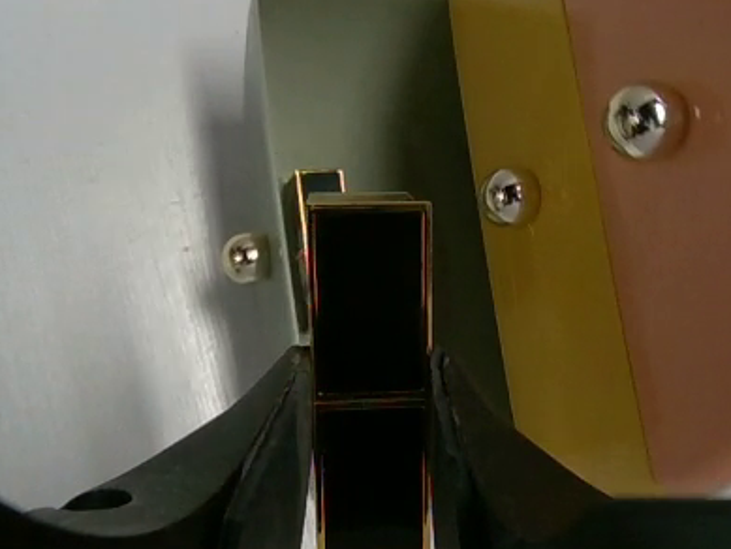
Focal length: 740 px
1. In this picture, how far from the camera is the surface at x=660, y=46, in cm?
20.6
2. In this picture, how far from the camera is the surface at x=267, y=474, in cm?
9.0
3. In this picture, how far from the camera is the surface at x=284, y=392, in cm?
11.8
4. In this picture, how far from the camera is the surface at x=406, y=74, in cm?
33.2
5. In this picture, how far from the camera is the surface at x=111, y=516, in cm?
6.8
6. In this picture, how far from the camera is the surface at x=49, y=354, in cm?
34.0
